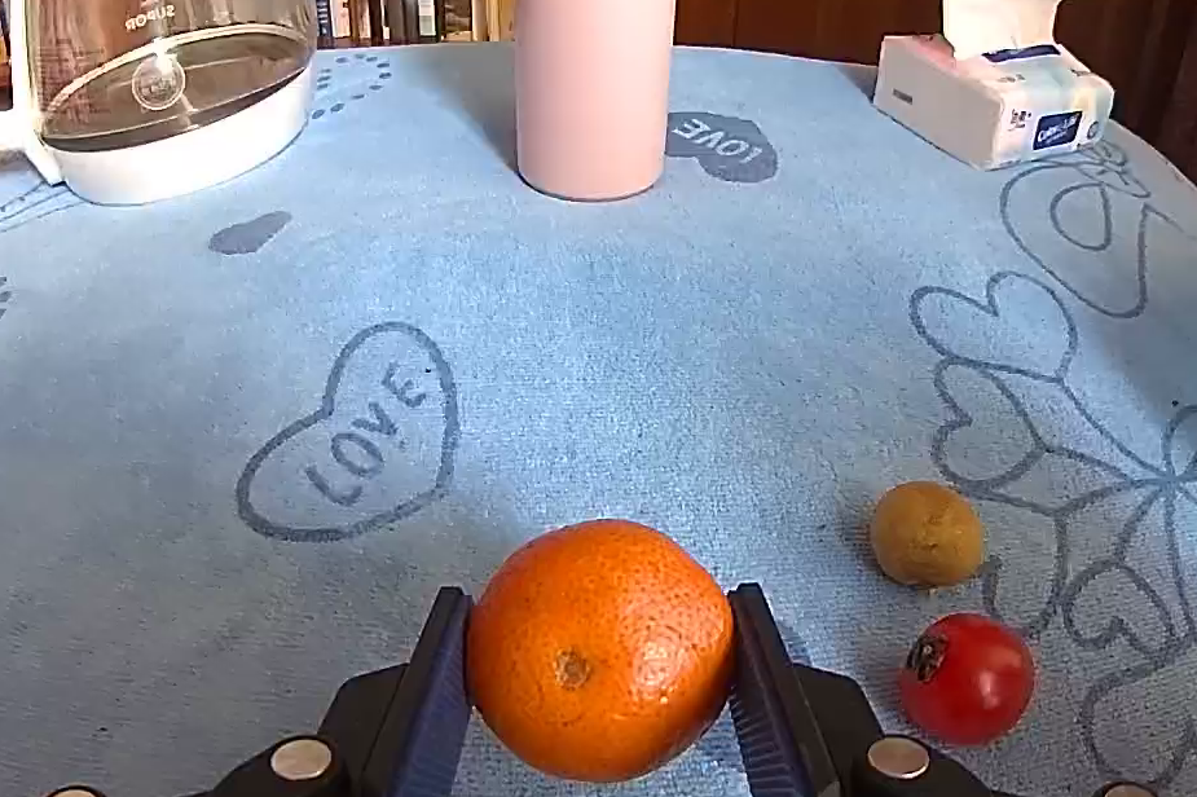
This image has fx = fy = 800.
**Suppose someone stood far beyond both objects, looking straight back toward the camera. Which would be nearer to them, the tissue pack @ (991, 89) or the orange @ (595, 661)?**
the tissue pack

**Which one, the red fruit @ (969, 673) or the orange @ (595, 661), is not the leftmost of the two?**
the red fruit

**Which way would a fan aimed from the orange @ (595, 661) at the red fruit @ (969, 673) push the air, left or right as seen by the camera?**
right

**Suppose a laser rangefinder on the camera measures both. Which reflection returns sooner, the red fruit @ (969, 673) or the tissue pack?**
the red fruit

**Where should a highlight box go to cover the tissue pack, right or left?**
right

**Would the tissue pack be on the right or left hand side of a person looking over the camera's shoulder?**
right

